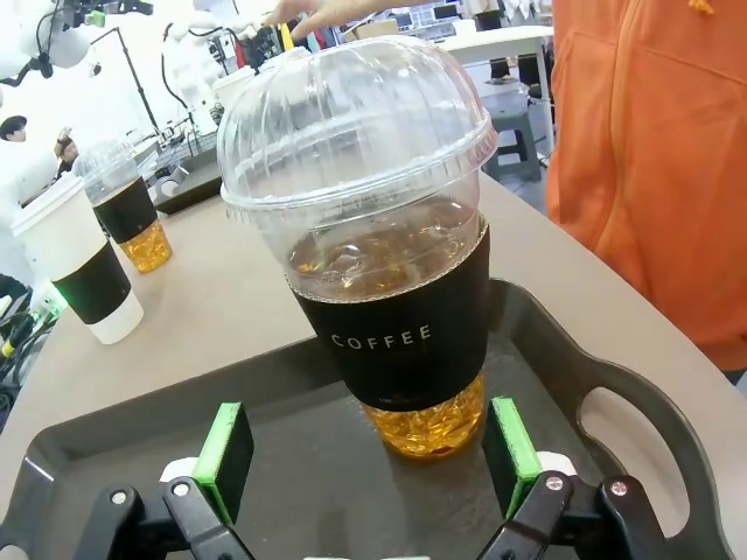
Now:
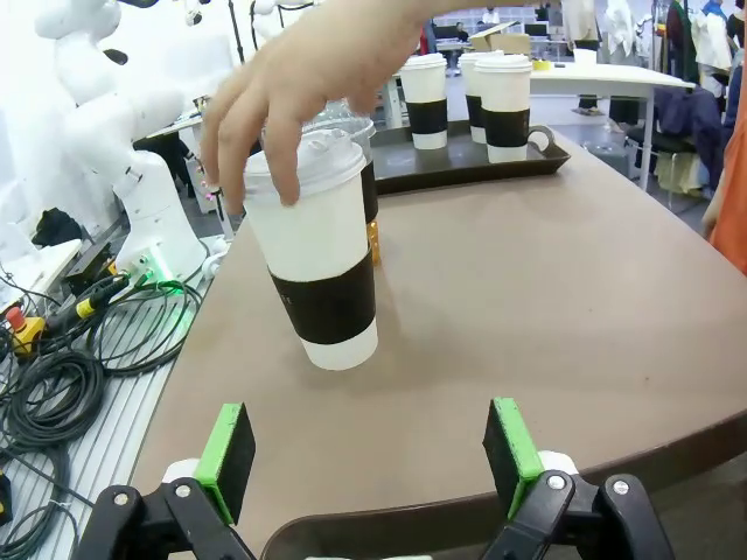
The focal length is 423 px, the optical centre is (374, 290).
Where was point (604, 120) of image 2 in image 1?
[517, 86]
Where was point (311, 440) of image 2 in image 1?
[83, 391]
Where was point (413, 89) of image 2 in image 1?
[228, 103]
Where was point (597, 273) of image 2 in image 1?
hidden
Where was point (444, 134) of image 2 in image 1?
hidden
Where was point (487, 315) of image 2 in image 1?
[219, 281]
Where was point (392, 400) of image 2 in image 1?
[133, 356]
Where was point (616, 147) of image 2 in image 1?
[515, 108]
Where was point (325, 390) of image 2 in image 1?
[101, 358]
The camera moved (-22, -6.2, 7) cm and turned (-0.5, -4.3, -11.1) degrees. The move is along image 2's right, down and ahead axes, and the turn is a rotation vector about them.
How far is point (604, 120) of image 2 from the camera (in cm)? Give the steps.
Match in image 1: (517, 86)
Lens distortion: too large to triangulate
Estimated depth ≈ 391.0 cm
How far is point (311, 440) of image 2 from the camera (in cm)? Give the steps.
Match in image 1: (83, 391)
Lens distortion: too large to triangulate
Estimated depth ≈ 27.7 cm
